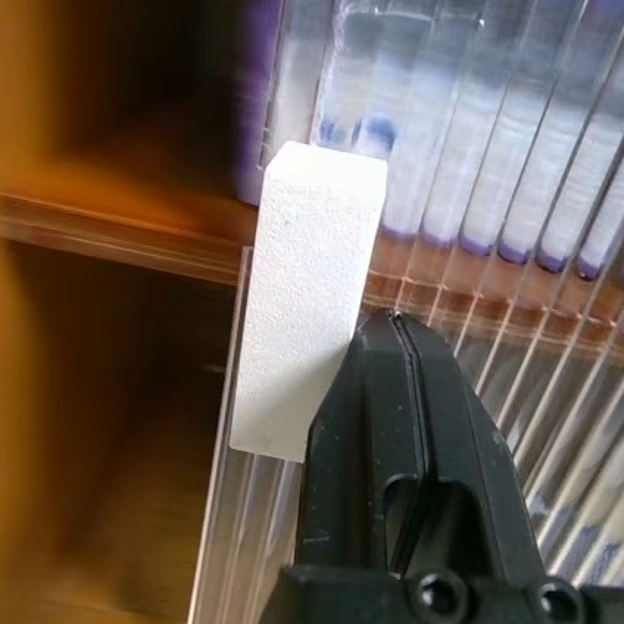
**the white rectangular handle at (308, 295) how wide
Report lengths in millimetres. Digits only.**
19

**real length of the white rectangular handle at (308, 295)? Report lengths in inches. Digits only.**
2

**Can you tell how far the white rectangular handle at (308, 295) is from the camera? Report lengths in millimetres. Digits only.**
94

